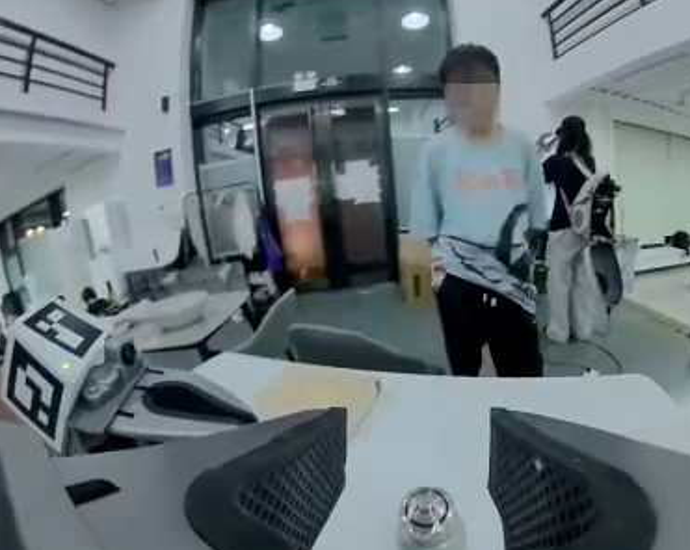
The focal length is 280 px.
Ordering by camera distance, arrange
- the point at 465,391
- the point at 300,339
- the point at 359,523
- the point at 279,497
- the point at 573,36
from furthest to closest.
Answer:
the point at 573,36
the point at 300,339
the point at 465,391
the point at 359,523
the point at 279,497

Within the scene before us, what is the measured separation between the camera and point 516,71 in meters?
2.699

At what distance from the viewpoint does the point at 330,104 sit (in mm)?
3489

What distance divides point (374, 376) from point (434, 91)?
395.2cm

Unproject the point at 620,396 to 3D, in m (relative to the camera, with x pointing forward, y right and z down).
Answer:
(0.338, 0.501, 0.237)

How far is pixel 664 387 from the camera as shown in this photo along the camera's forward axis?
3.130 feet

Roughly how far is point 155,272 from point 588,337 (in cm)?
488.4

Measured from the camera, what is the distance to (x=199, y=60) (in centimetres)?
352.9

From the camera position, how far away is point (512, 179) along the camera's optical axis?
75.7 centimetres

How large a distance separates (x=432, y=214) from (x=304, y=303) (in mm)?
2914

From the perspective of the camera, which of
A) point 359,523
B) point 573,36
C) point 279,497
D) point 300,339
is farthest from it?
point 573,36

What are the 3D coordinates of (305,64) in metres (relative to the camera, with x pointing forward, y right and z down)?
(3.380, -0.658, -2.845)

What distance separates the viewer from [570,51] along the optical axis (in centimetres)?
206.6

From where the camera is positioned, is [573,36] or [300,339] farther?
[573,36]

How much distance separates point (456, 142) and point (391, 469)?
90.3 cm

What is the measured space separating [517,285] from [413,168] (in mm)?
3150

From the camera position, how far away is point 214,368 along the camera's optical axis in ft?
2.527

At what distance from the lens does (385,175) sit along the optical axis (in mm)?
3589

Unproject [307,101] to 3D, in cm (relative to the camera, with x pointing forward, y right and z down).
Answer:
(351.6, -58.6, -232.6)

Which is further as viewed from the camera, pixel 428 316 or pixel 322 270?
pixel 322 270

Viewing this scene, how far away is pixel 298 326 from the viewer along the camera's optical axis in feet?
2.652

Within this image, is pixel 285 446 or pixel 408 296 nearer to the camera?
pixel 285 446

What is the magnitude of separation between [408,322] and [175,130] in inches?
154.35
